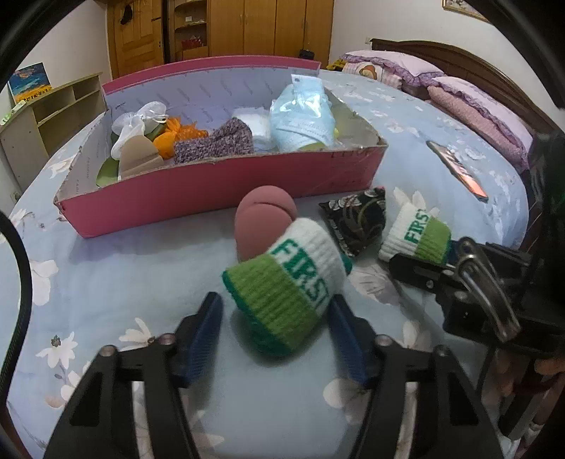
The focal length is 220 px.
closer: point (388, 99) or point (368, 327) ... point (368, 327)
point (370, 361) z distance from camera ... 0.065 meters
sensor-to-point (334, 266) distance ... 0.096 meters
depth of point (243, 388) ... 0.089 meters
3D distance between point (368, 327) and point (370, 361) ... 0.020 meters
estimated 3D distance, point (251, 216) to point (388, 99) ... 0.792 meters
Euclidean distance point (221, 208) to point (334, 266) ... 0.097 meters
